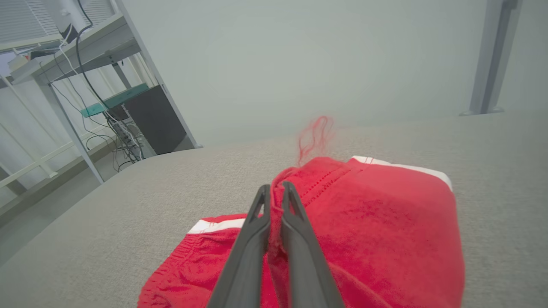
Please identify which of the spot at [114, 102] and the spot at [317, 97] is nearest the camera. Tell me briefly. Going with the spot at [317, 97].
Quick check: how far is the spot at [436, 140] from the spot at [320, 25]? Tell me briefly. Just about 44.3 centimetres.
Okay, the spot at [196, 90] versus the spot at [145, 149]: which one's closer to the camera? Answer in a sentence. The closer one is the spot at [196, 90].
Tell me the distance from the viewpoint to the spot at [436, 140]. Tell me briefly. 29.6 centimetres from the camera.
